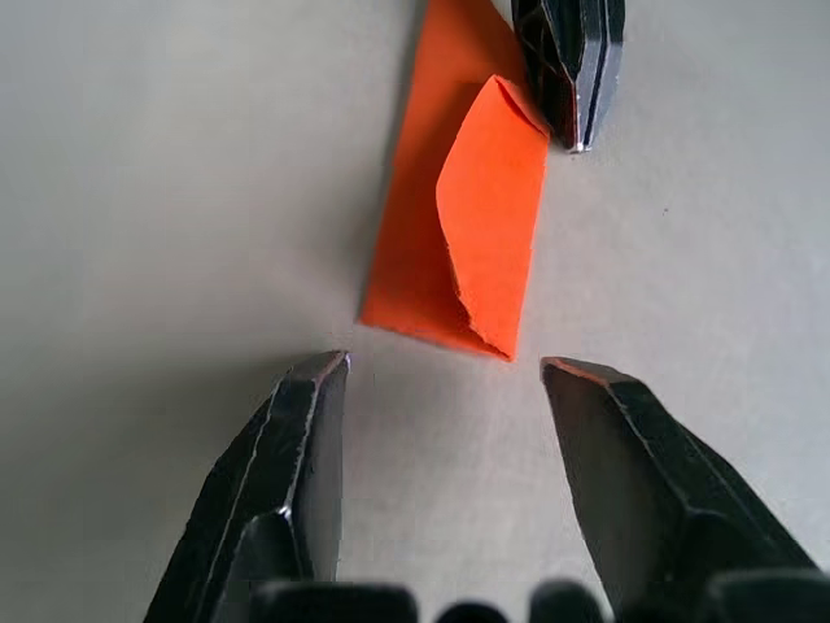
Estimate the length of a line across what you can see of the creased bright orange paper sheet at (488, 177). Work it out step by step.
Physical size ≈ 4.2 cm
Edge pixels: (394, 157), (540, 189)
Size in pixels = √((540 - 394)² + (189 - 157)²) = 149 px
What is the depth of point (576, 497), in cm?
8.6
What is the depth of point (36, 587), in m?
0.076
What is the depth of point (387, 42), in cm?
14.9
